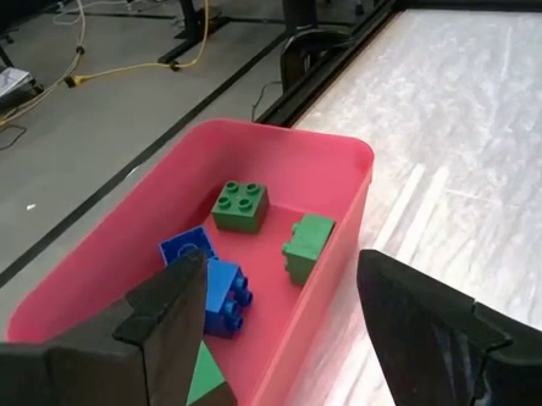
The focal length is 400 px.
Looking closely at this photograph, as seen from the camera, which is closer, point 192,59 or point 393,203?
point 393,203

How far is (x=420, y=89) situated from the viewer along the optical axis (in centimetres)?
39.1

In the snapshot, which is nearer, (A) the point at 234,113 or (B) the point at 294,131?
(B) the point at 294,131

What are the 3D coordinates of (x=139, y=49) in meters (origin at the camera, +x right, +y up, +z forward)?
(-0.990, 1.158, 2.879)

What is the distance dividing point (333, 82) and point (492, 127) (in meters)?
0.160

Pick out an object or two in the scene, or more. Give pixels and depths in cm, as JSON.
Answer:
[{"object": "red bin", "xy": [330, 149], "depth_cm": 25.0}]

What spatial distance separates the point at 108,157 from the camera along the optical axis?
6.292ft

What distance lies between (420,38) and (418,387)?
0.469 m

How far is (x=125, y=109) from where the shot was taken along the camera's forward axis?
7.412 ft

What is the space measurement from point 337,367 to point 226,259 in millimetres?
101

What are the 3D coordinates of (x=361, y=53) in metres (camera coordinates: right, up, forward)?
(0.103, 0.173, 0.463)

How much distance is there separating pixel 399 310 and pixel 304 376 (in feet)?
0.480

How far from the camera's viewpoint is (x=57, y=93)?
2579 millimetres

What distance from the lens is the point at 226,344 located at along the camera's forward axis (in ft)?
0.748

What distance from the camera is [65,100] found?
2481 mm

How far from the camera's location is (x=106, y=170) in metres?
1.850

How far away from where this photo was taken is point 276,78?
222.8 centimetres

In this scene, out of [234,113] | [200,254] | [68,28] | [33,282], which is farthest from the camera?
[68,28]
